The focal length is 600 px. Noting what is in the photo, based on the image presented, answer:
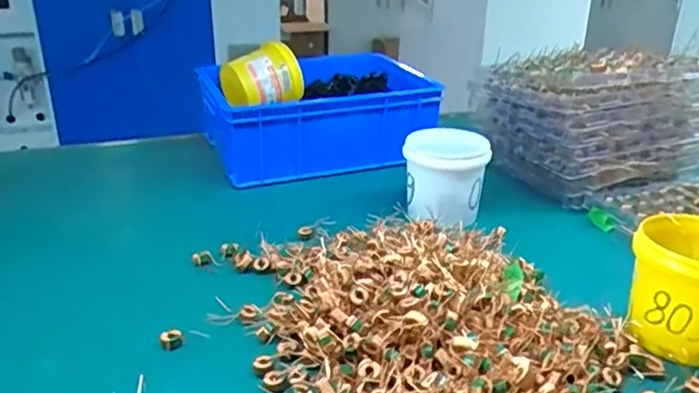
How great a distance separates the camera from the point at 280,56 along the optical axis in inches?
44.02

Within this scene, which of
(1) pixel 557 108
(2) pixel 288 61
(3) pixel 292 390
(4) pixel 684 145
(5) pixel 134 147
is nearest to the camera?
(3) pixel 292 390

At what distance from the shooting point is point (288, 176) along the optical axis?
105.9cm

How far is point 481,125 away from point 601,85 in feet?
0.767

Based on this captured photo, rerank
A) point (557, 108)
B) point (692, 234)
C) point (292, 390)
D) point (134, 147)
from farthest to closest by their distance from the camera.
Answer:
point (134, 147), point (557, 108), point (692, 234), point (292, 390)

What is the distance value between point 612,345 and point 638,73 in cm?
46.3

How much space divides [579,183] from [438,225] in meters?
0.242

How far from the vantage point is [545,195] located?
1.002 meters

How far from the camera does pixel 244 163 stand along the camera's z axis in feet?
3.338

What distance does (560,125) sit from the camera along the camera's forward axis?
0.908 meters

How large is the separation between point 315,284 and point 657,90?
605 millimetres

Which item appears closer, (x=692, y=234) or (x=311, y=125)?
(x=692, y=234)

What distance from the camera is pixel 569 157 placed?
0.916 meters

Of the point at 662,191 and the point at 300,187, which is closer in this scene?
the point at 662,191

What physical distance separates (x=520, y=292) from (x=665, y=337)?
14.5 cm

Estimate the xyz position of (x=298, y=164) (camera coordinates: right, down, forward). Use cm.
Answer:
(-8.9, -5.6, 105.8)

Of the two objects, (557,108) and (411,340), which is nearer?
(411,340)

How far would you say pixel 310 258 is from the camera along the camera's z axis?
2.518ft

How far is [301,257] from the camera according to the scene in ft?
2.515

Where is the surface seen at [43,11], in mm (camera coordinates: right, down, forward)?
(-1058, -641, 2091)

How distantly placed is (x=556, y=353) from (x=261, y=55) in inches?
30.17

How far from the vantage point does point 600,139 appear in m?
0.907

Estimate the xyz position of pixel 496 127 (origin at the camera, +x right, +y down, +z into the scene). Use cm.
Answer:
(25.9, -12.1, 106.5)
